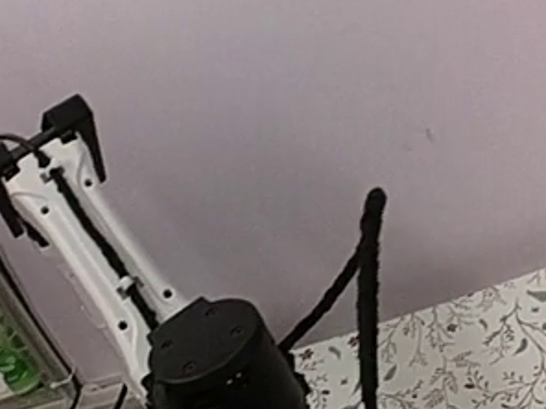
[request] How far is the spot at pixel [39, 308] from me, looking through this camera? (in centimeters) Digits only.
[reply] 83.2
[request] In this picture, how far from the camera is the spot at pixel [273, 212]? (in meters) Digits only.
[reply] 0.769
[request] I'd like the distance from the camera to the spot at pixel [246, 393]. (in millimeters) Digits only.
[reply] 260
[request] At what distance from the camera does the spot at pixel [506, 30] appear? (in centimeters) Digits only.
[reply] 66.9
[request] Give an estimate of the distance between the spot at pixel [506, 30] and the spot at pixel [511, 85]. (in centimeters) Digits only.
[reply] 6.9
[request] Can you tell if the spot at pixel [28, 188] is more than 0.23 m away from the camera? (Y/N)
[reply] Y
